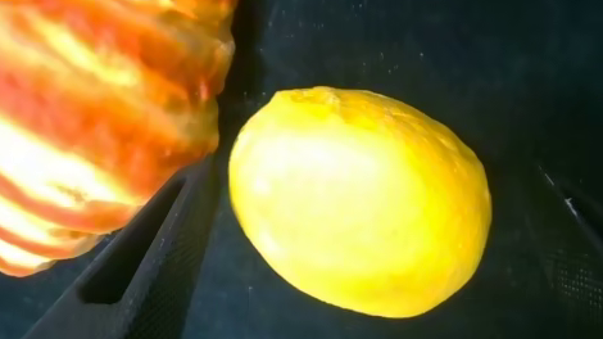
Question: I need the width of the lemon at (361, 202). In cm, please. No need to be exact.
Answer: 7 cm

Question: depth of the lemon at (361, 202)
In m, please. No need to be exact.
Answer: 0.10 m

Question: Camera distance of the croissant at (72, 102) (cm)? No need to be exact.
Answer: 10 cm

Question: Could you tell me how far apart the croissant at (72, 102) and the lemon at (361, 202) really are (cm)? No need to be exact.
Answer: 8 cm

